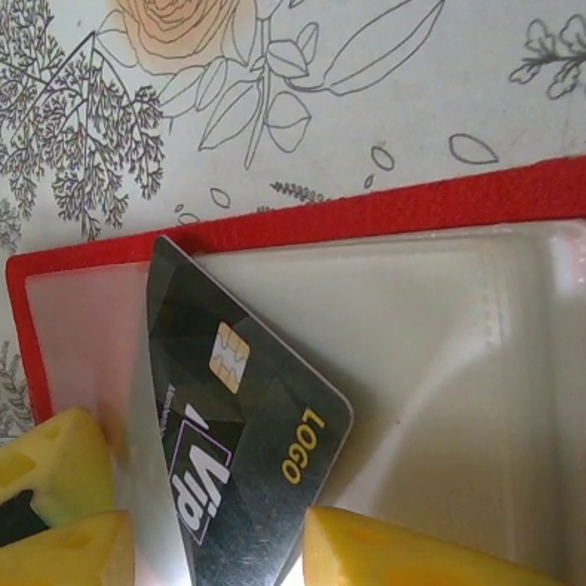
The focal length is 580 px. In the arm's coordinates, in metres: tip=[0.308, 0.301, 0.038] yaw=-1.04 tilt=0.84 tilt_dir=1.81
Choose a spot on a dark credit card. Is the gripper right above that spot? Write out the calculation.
Dark credit card: pixel (230, 422)
Spot straight below the gripper: (285, 500)
Error right in the picture ≈ -0.014 m
Error up in the picture ≈ 0.012 m
Picture right, in the arm's axes = (cos(yaw), sin(yaw)) = (cos(-1.04), sin(-1.04)) = (0.506, -0.862)
Picture up, in the arm's axes = (-sin(yaw), cos(yaw)) = (0.862, 0.506)
Move = error right · picture right + error up · picture up = -0.014 · (0.506, -0.862) + 0.012 · (0.862, 0.506) = (0.003, 0.018) m
Target = tip + move = (0.308, 0.301) + (0.003, 0.018) = (0.311, 0.319) m
Distance to move = √(0.003² + 0.018²) = 0.018 m
Lined up (within 0.02 m)? 0.018 < 0.02, so yes
